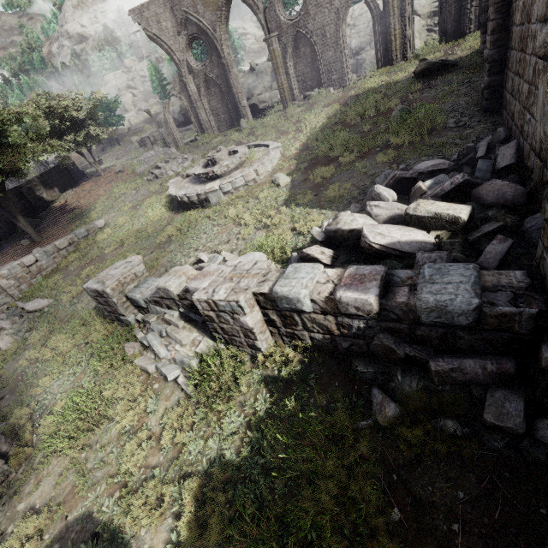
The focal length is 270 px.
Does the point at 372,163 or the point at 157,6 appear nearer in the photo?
the point at 372,163

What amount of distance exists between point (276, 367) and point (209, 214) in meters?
8.25

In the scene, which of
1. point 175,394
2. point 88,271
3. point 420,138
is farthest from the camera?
point 88,271

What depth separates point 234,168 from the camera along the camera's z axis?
1356 centimetres

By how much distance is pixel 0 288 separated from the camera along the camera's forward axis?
516 inches

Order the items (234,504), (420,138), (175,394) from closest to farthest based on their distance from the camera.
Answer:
(234,504), (175,394), (420,138)

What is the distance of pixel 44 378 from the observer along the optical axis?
783cm

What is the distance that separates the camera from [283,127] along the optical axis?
17.2 metres

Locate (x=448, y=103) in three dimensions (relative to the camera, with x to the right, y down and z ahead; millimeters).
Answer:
(6667, -6536, 10484)

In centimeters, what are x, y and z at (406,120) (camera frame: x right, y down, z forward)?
(461, -536, 955)

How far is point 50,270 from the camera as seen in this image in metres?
14.7

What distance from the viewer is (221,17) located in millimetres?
19766

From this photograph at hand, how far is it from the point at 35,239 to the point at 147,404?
20154 millimetres

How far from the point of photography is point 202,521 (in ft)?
12.9

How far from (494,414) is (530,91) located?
20.2 feet

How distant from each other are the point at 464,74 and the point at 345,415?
14.6 metres

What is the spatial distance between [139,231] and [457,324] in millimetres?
14016

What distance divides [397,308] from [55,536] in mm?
6836

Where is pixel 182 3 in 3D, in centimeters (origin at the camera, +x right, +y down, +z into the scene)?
(-671, -1987, 2016)

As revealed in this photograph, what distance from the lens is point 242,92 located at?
74.1 feet

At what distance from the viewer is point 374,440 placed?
3.95 metres

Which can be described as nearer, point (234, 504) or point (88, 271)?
point (234, 504)

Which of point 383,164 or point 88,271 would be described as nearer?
point 383,164
